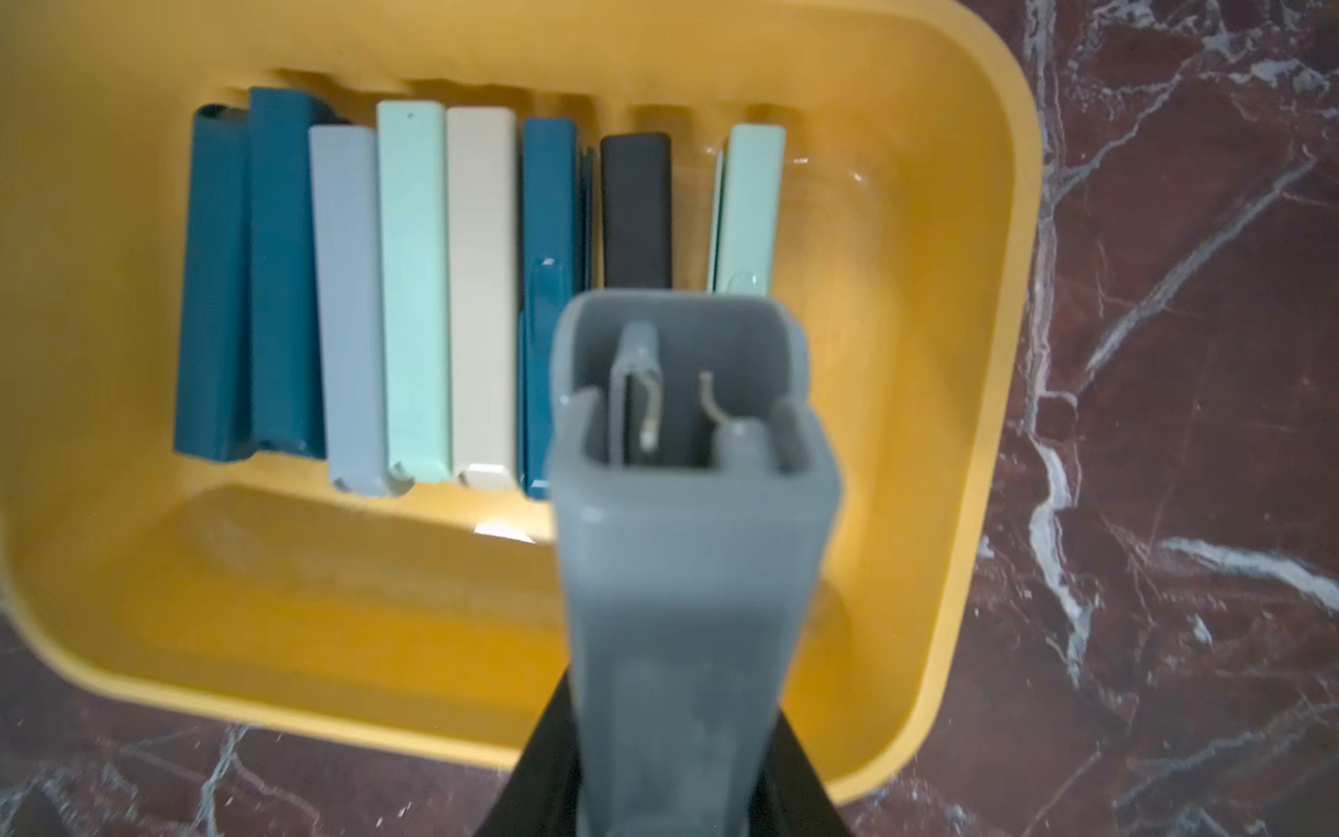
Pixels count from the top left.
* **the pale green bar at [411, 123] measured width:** 2.6 centimeters
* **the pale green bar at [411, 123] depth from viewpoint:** 17.9 centimeters
